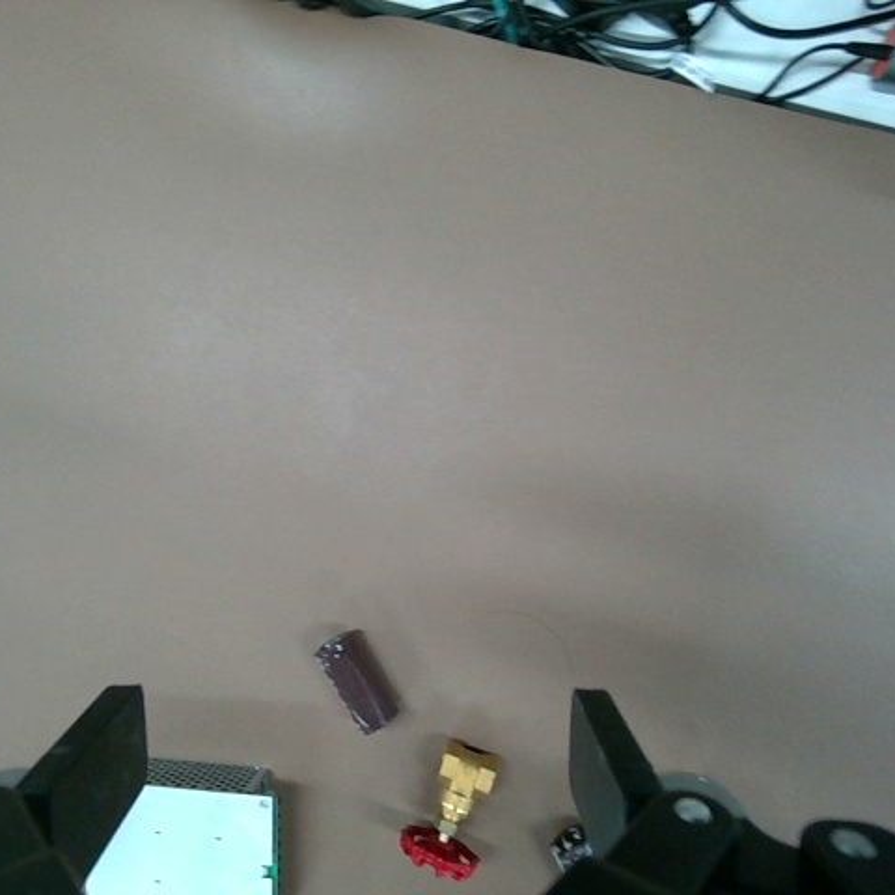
Input: Question for the scene: gripper goes 62 cm ahead in its facing direction — is the dark brown cylindrical capacitor near [345, 657] still beyond it? Return a boolean.
Output: false
Input: Which way to the dark brown cylindrical capacitor near [345, 657] from the tool tip, left or right?
Output: left
